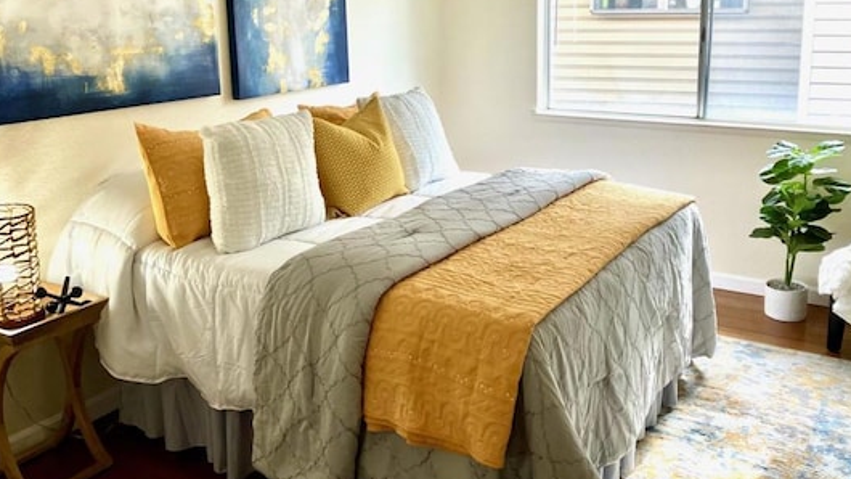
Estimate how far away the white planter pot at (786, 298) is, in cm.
385.5
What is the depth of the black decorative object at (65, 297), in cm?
253.6
